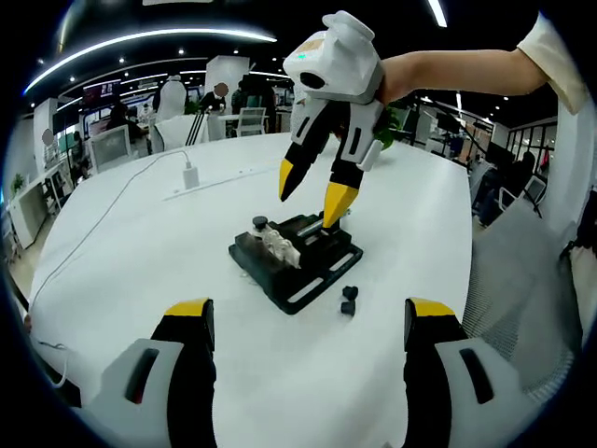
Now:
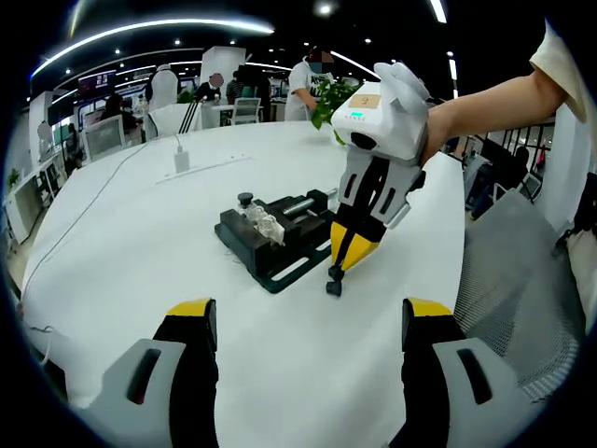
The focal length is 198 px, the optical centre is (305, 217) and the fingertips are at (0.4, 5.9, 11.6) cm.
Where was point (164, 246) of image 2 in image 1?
[178, 267]
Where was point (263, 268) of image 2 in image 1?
[280, 291]
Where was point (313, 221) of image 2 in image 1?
[327, 242]
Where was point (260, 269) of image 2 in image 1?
[277, 292]
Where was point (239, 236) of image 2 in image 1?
[255, 260]
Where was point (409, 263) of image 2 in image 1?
[418, 274]
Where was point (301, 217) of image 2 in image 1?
[314, 237]
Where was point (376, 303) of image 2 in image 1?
[386, 319]
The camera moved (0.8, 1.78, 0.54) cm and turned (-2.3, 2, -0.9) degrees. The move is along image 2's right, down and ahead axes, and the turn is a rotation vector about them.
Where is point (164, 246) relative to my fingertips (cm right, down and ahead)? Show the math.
In image 1: (178, 267)
Lens distortion: too large to triangulate
Depth ≈ 21.8 cm
Right of the camera ≈ -19.2 cm
Down from the camera ≈ 4.0 cm
From the fingertips = (right, down, depth) - fingertips = (-19.2, 4.0, 21.8) - (0.4, 5.9, 11.6) = (-19.6, -1.9, 10.2) cm
Between the fingers? no
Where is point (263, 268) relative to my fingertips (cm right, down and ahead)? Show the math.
In image 1: (280, 291)
Lens distortion: too large to triangulate
Depth ≈ 20.3 cm
Right of the camera ≈ -4.4 cm
Down from the camera ≈ 5.5 cm
From the fingertips = (right, down, depth) - fingertips = (-4.4, 5.5, 20.3) - (0.4, 5.9, 11.6) = (-4.8, -0.4, 8.7) cm
Between the fingers? no
